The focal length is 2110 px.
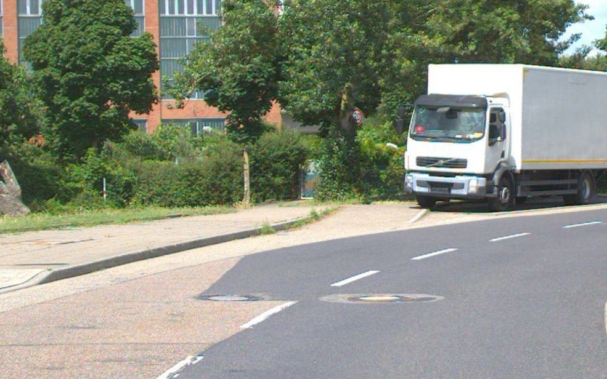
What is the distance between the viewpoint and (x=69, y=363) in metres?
16.2

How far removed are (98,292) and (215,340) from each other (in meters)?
6.34

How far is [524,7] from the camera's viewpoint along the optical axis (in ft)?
188

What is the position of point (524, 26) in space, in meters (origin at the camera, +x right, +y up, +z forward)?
(5.97, 4.38, 56.85)

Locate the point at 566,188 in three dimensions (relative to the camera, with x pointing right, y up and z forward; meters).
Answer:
(6.89, 0.02, 55.21)

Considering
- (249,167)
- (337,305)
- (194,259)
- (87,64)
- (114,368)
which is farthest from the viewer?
(249,167)

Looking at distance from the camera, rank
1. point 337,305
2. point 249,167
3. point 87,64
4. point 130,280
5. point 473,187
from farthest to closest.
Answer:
point 249,167
point 87,64
point 473,187
point 130,280
point 337,305

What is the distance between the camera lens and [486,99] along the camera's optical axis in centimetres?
5009

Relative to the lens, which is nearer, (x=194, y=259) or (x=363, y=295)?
(x=363, y=295)

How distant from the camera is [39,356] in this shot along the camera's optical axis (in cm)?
1675

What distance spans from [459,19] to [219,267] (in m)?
25.0

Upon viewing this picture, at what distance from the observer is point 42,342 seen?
59.1 feet

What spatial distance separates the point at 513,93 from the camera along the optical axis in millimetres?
50843

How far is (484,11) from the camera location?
52.3 m

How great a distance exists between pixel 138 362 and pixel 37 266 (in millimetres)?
11545

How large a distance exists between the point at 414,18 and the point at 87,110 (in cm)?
1971

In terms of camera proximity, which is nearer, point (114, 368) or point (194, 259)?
point (114, 368)

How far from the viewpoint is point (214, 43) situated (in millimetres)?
56170

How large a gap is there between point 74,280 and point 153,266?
271 cm

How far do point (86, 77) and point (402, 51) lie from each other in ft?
62.5

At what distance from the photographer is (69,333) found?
18748mm

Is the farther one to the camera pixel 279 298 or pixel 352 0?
pixel 352 0

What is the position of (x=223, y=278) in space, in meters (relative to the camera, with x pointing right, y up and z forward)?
(-1.00, -1.11, 26.40)
